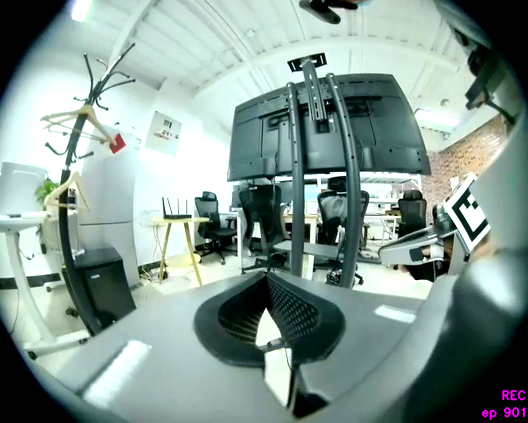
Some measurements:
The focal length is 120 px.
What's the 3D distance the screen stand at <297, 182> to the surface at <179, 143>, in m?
1.94 m
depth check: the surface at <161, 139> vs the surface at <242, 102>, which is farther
the surface at <242, 102>
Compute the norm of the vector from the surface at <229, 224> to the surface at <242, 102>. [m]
2.39 m
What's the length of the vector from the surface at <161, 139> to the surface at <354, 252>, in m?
2.20 m
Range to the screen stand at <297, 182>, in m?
0.47 m
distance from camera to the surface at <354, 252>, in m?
0.36 m
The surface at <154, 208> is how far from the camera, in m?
1.27 m
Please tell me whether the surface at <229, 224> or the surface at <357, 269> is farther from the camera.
the surface at <229, 224>
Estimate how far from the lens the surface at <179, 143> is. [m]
1.52 m
